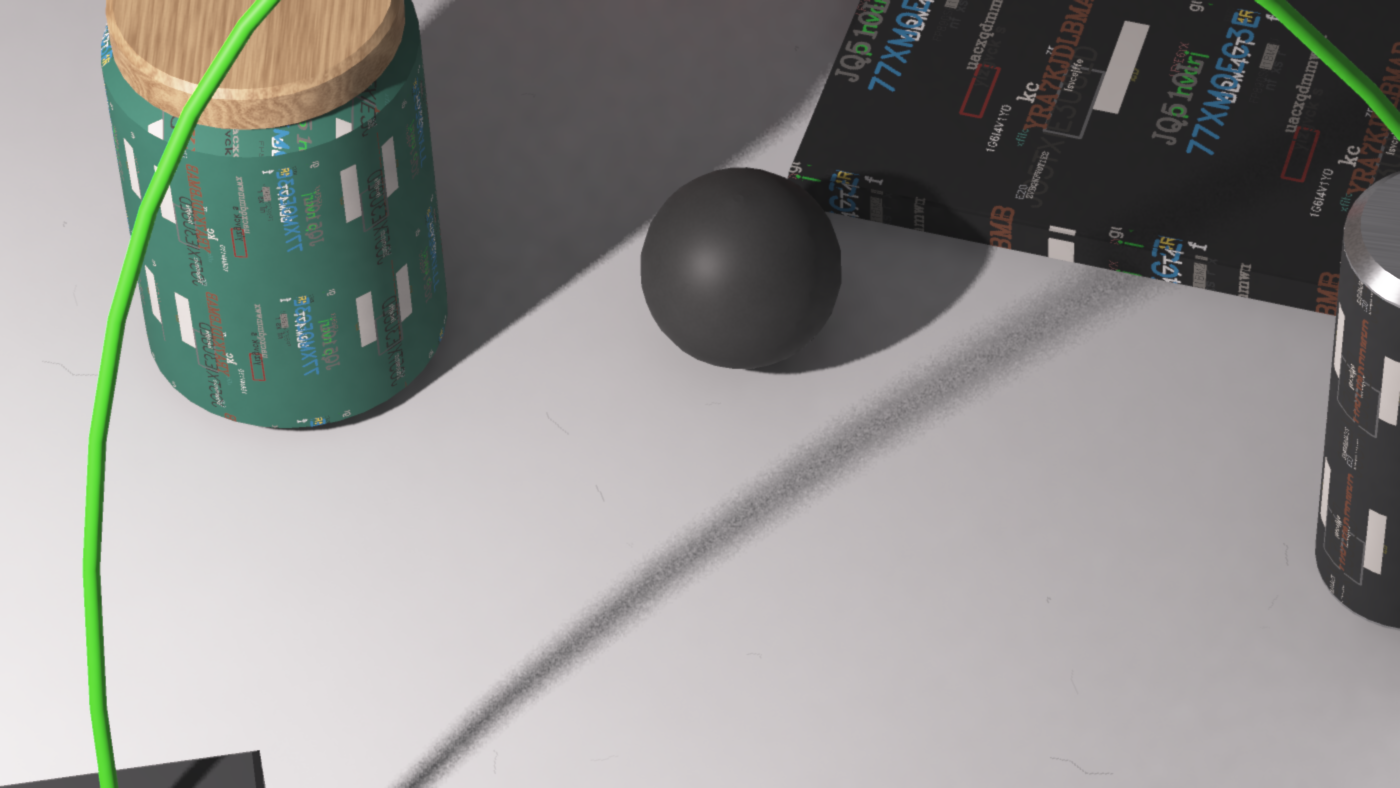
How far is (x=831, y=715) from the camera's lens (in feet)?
4.482

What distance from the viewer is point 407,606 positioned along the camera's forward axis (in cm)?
139.6

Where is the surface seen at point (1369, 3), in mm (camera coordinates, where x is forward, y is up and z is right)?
(1521, 116, 199)

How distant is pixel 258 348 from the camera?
1.408 metres

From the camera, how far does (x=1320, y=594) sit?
4.554 feet

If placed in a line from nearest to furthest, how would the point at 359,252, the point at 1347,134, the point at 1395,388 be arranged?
1. the point at 1395,388
2. the point at 359,252
3. the point at 1347,134

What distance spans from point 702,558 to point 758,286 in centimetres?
7.7

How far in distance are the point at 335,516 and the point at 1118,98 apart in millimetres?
267

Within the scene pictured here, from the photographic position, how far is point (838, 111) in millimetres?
1498

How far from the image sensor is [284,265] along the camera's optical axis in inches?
54.43

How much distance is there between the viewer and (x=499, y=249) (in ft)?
4.866

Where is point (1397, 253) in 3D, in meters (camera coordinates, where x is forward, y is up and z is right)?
(1.288, 0.035, 0.176)

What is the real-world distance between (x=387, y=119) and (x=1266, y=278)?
263mm

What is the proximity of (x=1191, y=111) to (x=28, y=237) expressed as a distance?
34.2 centimetres

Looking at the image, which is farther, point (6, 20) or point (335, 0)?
point (6, 20)

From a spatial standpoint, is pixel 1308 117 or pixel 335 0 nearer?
pixel 335 0

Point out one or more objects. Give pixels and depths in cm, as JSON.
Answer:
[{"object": "ball", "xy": [741, 268], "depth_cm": 140.8}]

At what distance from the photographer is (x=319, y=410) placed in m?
1.428
